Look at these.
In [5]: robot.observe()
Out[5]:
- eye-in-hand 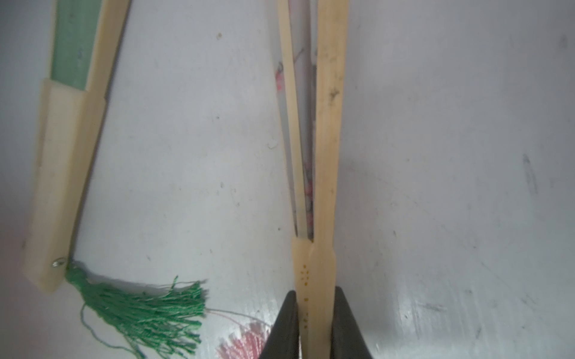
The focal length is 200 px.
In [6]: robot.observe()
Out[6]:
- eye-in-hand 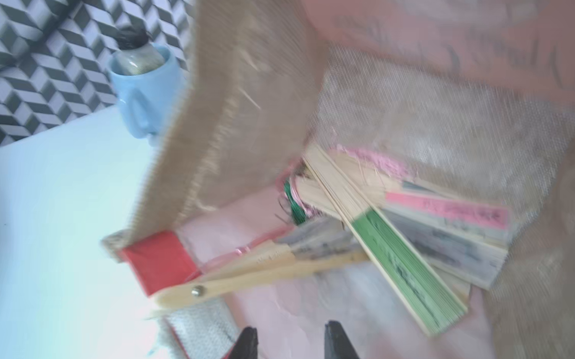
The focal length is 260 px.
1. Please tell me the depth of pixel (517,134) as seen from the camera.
About 224 mm
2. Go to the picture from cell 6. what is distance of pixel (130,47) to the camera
About 315 mm
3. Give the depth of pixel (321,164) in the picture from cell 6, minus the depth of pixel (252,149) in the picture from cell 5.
192 mm
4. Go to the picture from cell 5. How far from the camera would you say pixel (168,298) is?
About 109 mm
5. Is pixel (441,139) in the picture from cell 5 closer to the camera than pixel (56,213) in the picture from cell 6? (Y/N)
Y
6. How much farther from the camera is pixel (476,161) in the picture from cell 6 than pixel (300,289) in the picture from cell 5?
166 mm
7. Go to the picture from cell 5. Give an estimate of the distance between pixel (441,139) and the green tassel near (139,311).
About 174 mm
